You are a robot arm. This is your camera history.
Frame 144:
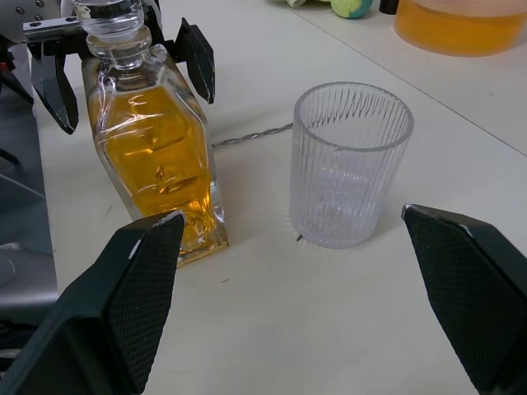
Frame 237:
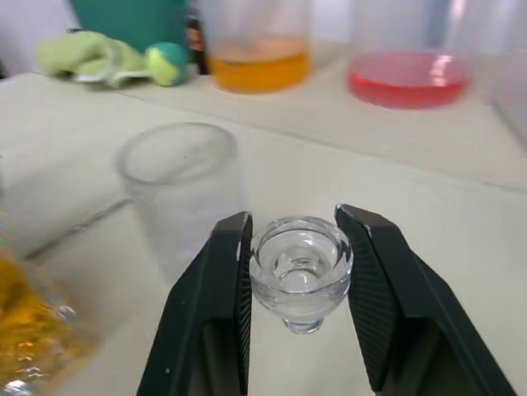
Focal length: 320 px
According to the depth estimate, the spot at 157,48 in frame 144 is 175 mm from the camera.
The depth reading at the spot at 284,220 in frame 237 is 94 mm.
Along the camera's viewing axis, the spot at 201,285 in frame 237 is 63 mm out.
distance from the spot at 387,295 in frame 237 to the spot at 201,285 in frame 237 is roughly 36 mm
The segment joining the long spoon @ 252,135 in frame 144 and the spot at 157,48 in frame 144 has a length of 147 mm.
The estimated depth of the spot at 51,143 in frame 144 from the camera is 306 mm.
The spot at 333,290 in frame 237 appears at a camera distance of 78 mm.
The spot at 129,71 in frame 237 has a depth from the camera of 522 mm.
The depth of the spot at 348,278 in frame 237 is 78 mm.
